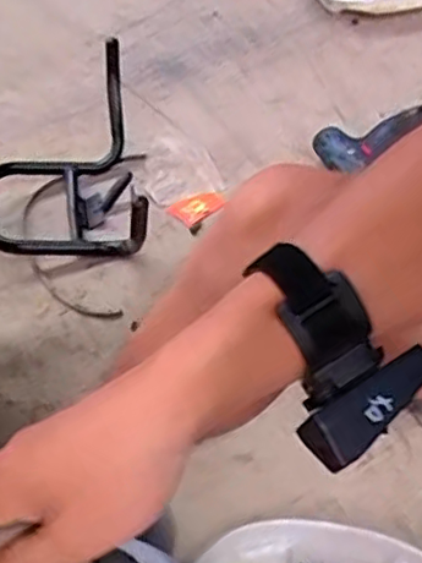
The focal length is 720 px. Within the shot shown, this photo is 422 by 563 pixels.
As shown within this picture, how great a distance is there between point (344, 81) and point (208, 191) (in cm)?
33.2

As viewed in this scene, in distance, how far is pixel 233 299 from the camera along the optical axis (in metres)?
0.321

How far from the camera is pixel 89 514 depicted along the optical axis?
29.8cm

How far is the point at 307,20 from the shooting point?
135.3 centimetres

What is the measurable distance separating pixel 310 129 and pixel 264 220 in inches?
29.97

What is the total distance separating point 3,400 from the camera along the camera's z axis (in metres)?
0.845

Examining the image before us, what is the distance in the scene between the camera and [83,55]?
4.451ft

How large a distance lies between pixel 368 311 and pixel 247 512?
43.9 cm

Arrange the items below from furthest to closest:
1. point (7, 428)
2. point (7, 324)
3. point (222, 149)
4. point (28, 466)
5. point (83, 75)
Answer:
point (83, 75)
point (222, 149)
point (7, 324)
point (7, 428)
point (28, 466)

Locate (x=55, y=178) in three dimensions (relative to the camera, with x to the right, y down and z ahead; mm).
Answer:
(-227, -151, 1091)

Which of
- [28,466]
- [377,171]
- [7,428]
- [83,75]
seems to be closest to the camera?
[28,466]

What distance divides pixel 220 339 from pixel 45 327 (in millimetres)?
644

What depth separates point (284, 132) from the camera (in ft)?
3.649

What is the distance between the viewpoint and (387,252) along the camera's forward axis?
12.74 inches

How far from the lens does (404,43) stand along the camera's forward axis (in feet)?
4.106

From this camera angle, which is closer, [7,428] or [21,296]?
[7,428]

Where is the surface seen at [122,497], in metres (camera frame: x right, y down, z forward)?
(-0.036, 0.090, 0.301)

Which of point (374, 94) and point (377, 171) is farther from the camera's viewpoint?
point (374, 94)

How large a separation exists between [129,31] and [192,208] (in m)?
0.544

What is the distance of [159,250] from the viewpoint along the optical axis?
3.161ft

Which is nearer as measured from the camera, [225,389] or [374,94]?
[225,389]

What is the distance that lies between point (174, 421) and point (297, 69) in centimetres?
104.5

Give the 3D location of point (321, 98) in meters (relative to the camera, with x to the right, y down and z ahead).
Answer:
(0.178, -0.294, 1.160)
